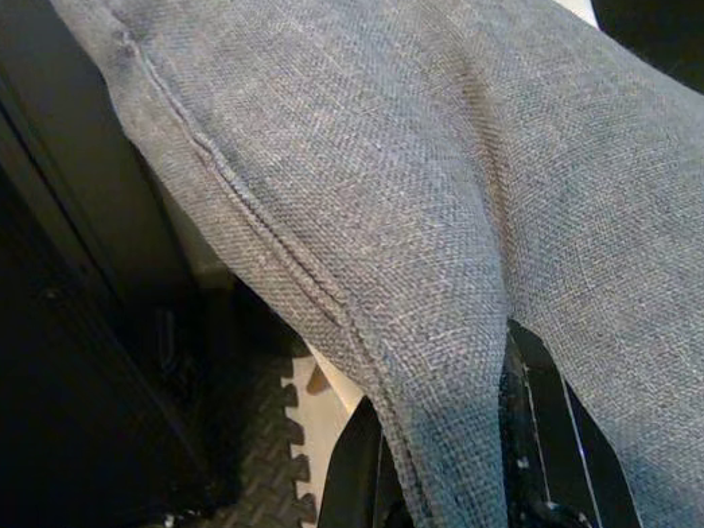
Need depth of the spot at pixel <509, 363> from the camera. 3.0 inches
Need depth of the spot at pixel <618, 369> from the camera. 4.0 inches
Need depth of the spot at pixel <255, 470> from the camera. 27.8 inches
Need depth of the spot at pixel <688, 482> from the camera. 3.5 inches
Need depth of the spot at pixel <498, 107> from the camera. 4.9 inches
